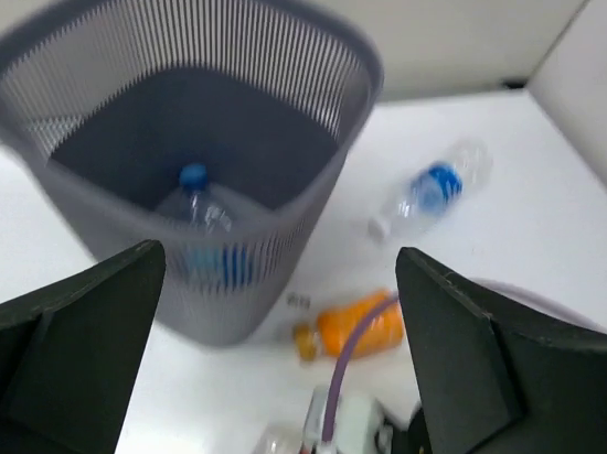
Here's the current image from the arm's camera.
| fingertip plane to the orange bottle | 4.0 inches |
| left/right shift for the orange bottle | right by 1.5 inches |
